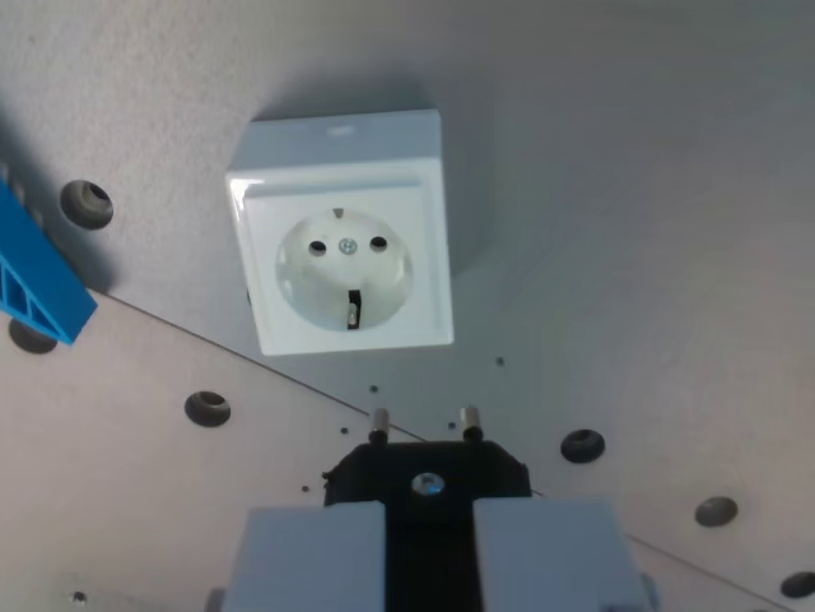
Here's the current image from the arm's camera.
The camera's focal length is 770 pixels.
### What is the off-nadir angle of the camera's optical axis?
29 deg

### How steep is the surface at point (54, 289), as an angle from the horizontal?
89 deg

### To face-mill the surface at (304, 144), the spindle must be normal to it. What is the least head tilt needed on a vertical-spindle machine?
87 deg

